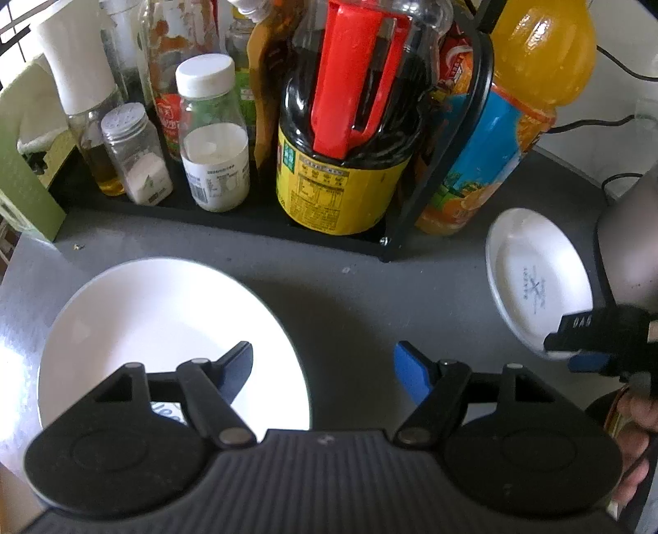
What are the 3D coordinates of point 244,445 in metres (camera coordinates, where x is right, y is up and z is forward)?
(-0.017, -0.037, 0.057)

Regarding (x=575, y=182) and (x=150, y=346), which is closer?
(x=150, y=346)

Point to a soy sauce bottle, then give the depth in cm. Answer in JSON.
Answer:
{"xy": [346, 164], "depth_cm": 18.0}

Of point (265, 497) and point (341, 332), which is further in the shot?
point (341, 332)

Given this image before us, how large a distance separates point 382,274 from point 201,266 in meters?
0.154

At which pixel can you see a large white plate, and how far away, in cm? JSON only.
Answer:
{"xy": [165, 329], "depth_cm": 21.0}

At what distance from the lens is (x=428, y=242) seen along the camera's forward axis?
29.3cm

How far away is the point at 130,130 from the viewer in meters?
0.178

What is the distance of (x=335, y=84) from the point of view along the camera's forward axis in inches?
5.18

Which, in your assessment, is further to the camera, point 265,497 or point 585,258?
point 585,258

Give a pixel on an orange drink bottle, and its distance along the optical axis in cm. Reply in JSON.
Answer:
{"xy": [506, 123], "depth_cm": 15.8}

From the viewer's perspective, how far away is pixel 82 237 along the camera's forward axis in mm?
239

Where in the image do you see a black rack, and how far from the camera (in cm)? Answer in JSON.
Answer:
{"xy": [387, 247], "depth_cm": 25.2}

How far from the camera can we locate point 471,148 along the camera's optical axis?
0.189m

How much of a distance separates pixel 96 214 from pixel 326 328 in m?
0.265

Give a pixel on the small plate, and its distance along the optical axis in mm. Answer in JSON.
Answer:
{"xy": [531, 279], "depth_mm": 288}

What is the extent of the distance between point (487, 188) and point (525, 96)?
0.090 metres

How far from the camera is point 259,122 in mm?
211

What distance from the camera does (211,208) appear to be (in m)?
0.253

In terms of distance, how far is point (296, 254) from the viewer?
0.266 meters

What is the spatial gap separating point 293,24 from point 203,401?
23.5 centimetres

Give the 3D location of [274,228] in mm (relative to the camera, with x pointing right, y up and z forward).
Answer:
(-43, 39, 253)
